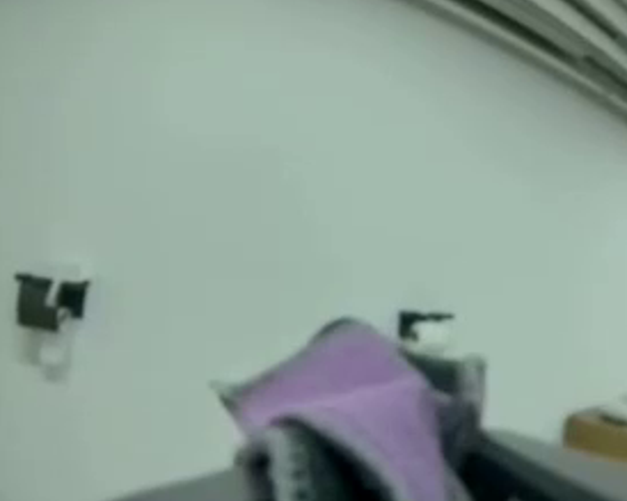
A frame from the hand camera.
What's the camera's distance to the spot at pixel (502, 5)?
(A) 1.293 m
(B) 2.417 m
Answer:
A
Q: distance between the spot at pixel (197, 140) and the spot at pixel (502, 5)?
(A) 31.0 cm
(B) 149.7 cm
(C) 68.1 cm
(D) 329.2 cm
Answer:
B
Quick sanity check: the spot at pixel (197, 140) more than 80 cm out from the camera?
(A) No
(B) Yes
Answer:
B
